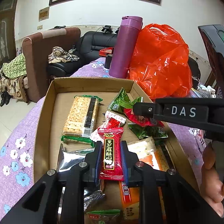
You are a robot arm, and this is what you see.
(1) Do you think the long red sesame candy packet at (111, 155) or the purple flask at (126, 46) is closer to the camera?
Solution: The long red sesame candy packet.
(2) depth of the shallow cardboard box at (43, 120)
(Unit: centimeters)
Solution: 14.1 cm.
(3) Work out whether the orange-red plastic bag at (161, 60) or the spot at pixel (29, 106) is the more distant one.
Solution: The spot at pixel (29, 106).
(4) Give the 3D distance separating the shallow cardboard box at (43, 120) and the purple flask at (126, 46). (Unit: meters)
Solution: 0.294 m.
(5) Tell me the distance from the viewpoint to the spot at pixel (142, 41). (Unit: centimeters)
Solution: 28.5 cm.
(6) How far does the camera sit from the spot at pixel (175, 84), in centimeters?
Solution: 26.8 cm.
